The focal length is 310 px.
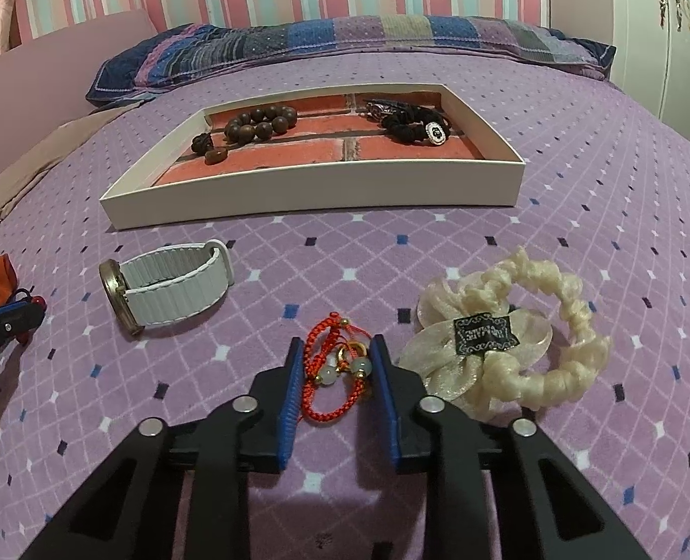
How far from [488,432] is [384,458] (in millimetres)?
44

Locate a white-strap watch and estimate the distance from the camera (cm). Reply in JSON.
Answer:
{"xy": [173, 290], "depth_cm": 12.8}

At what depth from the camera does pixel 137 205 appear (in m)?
0.199

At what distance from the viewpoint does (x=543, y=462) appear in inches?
2.05

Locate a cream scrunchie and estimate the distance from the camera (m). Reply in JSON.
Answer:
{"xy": [510, 348], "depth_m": 0.102}

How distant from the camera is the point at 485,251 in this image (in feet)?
0.531

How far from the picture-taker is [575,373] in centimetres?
8.1

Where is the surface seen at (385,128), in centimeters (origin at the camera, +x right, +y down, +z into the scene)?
(4.3, -15.8, 29.6)

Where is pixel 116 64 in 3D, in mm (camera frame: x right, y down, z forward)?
(-1012, -957, 839)

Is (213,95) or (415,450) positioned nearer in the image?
(415,450)

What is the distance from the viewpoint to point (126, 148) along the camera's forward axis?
41.1cm

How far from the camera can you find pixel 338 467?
0.311 ft

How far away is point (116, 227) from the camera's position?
0.215m

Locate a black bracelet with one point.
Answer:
[414,124]

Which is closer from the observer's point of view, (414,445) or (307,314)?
(414,445)

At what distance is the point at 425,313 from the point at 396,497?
0.073 meters

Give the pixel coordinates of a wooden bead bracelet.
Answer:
(261, 122)

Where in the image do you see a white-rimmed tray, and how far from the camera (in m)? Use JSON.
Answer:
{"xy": [314, 187], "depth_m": 0.190}

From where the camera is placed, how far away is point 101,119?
2.173ft

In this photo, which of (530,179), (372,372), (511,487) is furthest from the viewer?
(530,179)

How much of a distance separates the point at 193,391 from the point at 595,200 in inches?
12.38

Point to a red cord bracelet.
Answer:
(334, 378)

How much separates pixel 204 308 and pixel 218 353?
2.4 cm
